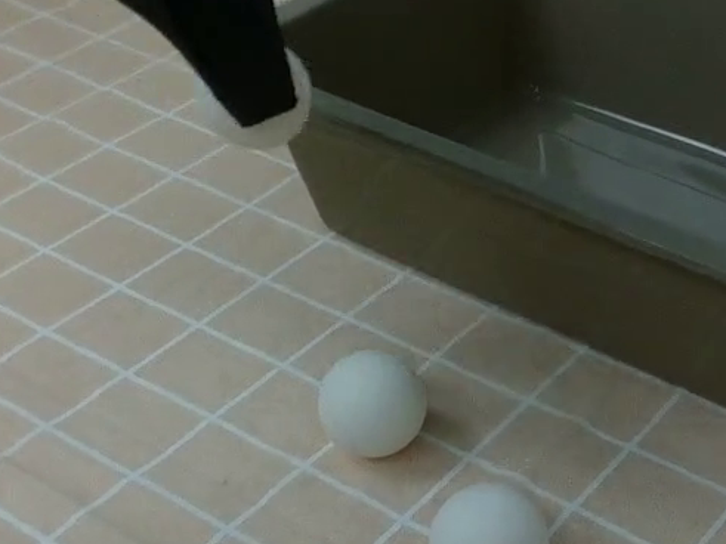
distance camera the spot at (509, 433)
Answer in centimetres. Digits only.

51.0

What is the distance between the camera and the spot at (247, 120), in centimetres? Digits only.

46.2

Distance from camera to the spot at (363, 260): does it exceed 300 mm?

Yes

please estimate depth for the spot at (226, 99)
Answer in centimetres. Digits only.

45.4

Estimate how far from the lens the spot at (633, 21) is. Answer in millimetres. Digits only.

670

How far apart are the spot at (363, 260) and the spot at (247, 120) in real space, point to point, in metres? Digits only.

0.161

